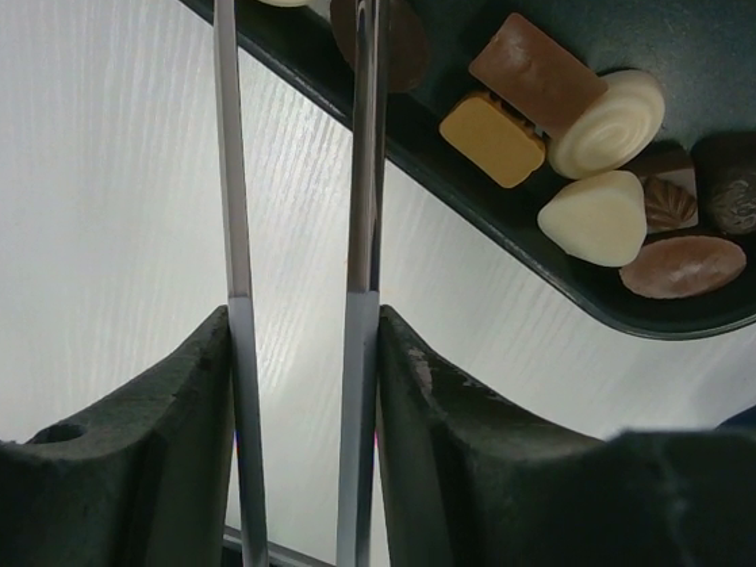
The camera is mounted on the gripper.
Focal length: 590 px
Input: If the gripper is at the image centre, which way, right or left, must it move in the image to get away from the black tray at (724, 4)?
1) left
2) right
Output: 1) left
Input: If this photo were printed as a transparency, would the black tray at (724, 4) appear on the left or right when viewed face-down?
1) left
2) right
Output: 1) left
